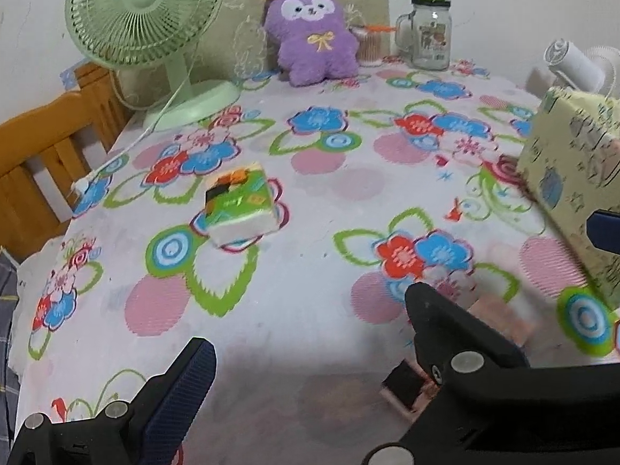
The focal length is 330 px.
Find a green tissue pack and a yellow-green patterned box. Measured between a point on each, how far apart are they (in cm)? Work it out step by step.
Green tissue pack: pixel (241, 203), depth: about 23.3 cm
Yellow-green patterned box: pixel (617, 182), depth: about 14.8 cm
Offset in the image plane: about 24.7 cm
Depth offset = 23.3 - 14.8 = 8.5 cm
Straight-line distance = sqrt(offset in the image plane^2 + depth offset^2) = sqrt(24.7^2 + 8.5^2) = 26.1 cm
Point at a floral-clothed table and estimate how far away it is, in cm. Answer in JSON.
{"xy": [308, 252], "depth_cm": 23.1}
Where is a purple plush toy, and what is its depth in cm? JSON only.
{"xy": [310, 33], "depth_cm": 43.8}
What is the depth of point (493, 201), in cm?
25.5
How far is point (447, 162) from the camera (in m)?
0.30
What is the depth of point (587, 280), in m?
0.19
